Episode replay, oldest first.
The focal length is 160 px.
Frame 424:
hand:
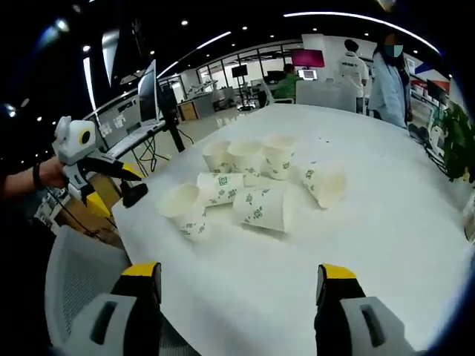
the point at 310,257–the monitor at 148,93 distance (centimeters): 68.2
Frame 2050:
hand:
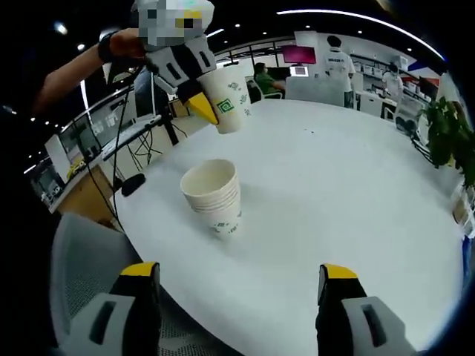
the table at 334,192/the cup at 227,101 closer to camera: cup
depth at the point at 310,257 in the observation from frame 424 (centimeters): 19.7
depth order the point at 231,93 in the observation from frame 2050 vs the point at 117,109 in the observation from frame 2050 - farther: point at 117,109 in the observation from frame 2050
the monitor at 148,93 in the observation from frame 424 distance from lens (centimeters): 43.1
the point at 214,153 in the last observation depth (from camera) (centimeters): 48.4
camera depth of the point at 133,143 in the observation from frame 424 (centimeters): 41.3
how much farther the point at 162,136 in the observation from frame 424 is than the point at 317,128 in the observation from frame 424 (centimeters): 329.7
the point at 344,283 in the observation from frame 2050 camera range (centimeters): 6.5
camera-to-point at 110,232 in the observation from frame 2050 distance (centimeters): 26.2
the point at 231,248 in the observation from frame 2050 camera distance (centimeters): 23.5
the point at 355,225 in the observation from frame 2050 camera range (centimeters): 21.1
